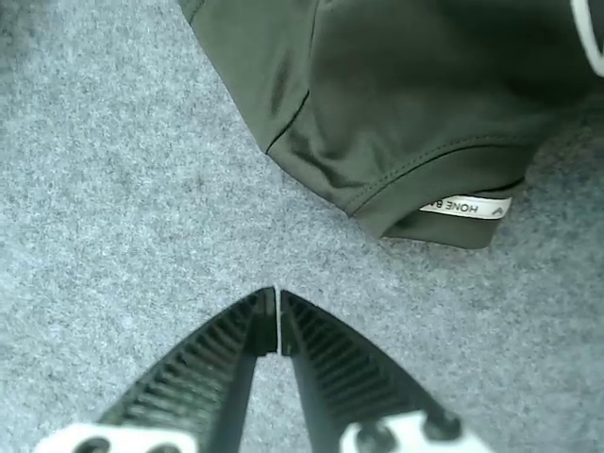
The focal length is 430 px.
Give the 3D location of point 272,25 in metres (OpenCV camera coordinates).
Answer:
(-0.014, -0.101, 0.215)

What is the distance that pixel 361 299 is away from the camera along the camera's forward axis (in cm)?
23.8

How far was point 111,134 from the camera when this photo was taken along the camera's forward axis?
263 millimetres

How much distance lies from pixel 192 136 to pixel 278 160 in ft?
0.209

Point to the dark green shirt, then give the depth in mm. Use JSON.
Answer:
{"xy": [396, 94], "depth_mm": 188}

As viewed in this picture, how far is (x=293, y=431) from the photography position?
262 mm

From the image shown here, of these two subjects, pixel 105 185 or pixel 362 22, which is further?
pixel 105 185

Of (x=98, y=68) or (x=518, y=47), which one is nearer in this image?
(x=518, y=47)

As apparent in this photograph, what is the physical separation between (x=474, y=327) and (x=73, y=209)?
0.831 ft

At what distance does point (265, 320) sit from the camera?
124mm

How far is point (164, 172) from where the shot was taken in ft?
0.845

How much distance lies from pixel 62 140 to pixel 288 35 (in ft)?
0.532

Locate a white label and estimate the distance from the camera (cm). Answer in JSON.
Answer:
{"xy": [465, 206], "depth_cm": 19.0}

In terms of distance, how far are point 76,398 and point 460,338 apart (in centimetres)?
26.2

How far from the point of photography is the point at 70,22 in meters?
0.258

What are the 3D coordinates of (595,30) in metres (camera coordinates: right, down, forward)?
(0.089, -0.059, 0.127)

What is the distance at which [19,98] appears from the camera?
0.907 ft

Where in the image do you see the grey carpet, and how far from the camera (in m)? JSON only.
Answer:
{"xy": [113, 208], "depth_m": 0.271}

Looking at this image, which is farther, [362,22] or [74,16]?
[74,16]

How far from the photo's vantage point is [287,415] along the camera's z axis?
261 mm
